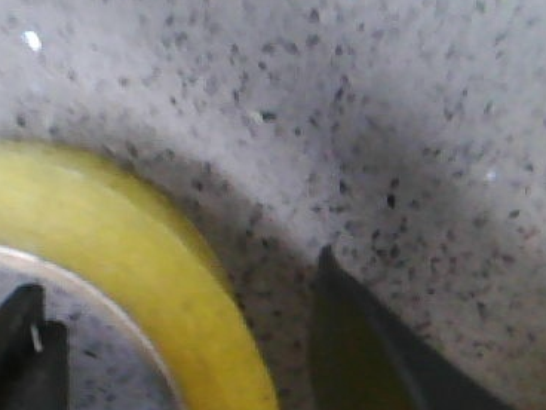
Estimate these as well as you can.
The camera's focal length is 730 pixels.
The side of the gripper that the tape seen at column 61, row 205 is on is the left.
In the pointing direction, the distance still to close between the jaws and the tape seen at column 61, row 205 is 6 millimeters.
